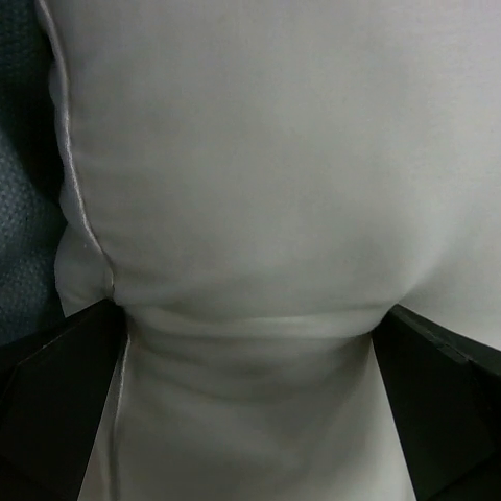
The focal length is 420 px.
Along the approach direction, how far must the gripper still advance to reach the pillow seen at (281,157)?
6mm
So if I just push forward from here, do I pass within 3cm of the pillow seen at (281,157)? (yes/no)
No
